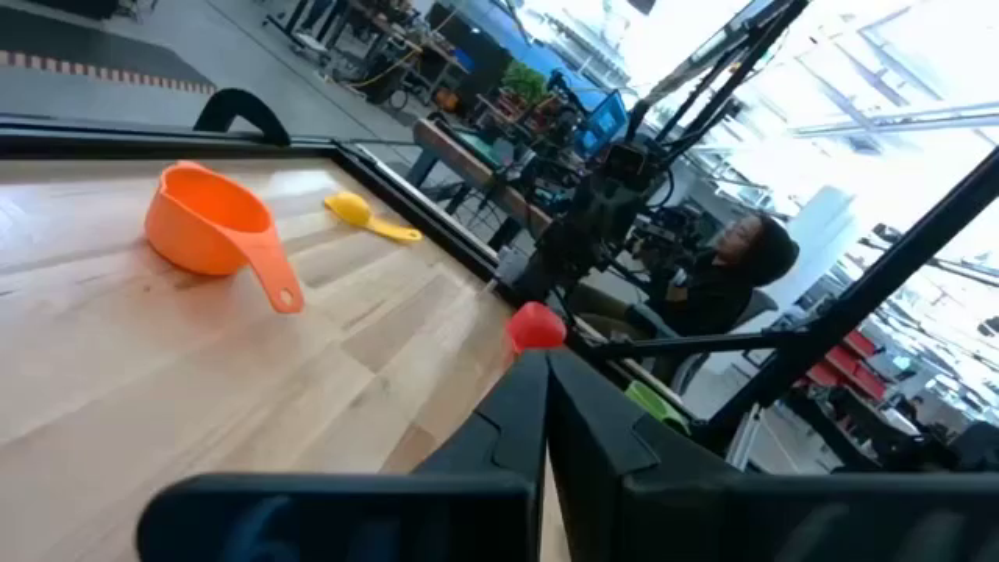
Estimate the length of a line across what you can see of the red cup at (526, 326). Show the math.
Real size: about 7.1 cm
Opposite edges: (507, 330), (561, 321)
Size in the image = sqrt((561 - 507)^2 + (330 - 321)^2) = 55 px
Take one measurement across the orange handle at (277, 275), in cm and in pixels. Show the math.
Real size: about 6.4 cm
Opposite edges: (251, 234), (299, 309)
Size in the image = sqrt((299 - 251)^2 + (309 - 234)^2) = 89 px
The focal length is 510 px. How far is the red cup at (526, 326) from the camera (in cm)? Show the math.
Depth = focal length * real size / size in the image = 510 * 7.1 / 55 = 65.8 cm
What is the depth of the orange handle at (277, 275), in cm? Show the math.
Depth = focal length * real size / size in the image = 510 * 6.4 / 89 = 36.7 cm
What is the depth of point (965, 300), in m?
4.622
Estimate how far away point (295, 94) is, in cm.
423.0
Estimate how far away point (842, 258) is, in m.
4.878
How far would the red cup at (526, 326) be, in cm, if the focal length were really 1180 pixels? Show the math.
Depth = focal length * real size / size in the image = 1180 * 7.1 / 55 = 152.3 cm
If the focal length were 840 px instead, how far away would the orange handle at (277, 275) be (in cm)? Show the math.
Depth = focal length * real size / size in the image = 840 * 6.4 / 89 = 60.4 cm
